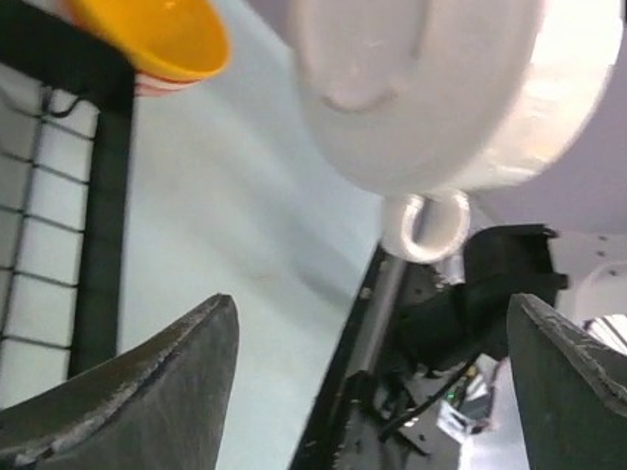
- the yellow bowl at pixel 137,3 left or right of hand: left
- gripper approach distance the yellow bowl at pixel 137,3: 0.32 m
